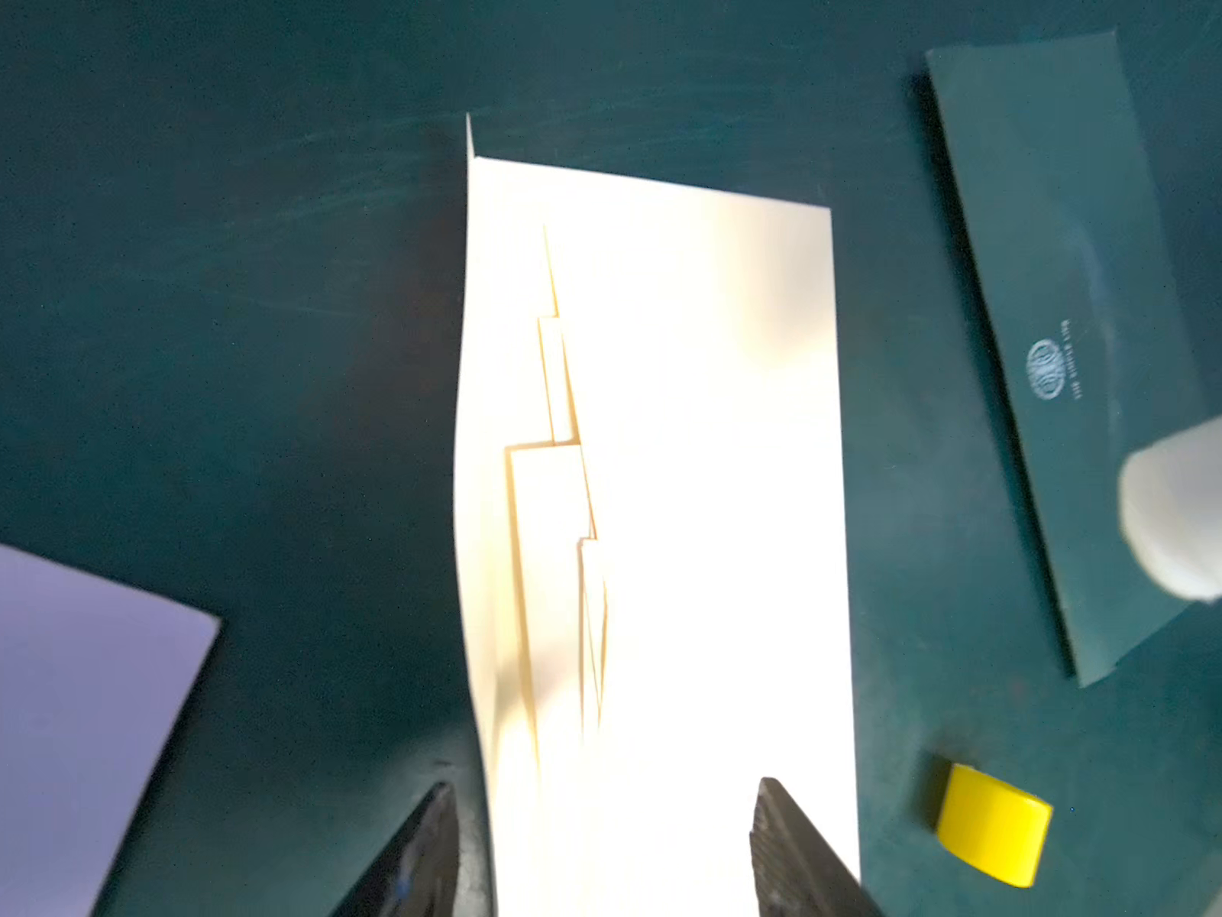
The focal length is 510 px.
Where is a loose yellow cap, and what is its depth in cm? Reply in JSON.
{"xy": [991, 822], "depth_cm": 16.5}
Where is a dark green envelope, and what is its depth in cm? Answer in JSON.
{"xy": [1072, 315], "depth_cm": 19.5}
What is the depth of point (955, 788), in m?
0.173
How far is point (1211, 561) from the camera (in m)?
0.218
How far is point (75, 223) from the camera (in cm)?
11.1
